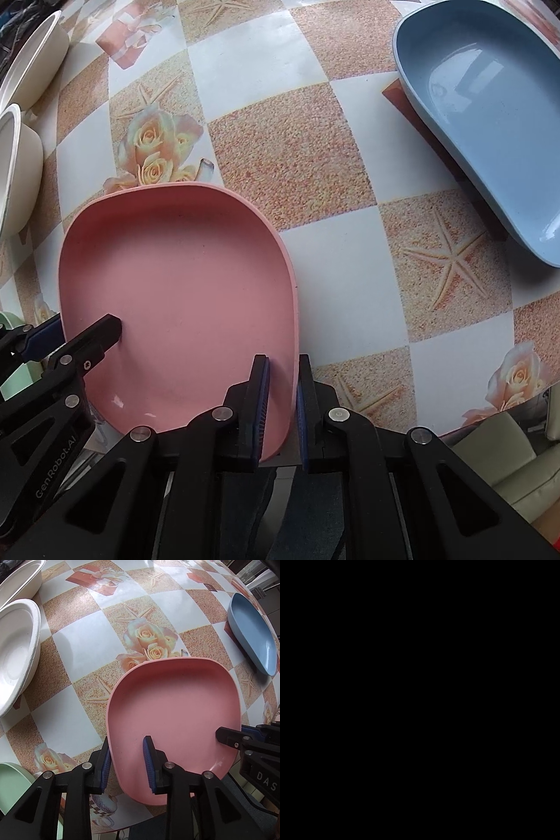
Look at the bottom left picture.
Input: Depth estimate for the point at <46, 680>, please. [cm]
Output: ~13.1 centimeters
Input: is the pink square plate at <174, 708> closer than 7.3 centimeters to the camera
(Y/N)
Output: N
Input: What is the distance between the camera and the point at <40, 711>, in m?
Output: ~0.129 meters
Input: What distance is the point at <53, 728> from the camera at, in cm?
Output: ~13.1 centimeters
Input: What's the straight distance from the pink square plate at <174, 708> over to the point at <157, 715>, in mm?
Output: ~20 millimeters
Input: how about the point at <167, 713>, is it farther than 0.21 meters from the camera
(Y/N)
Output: N
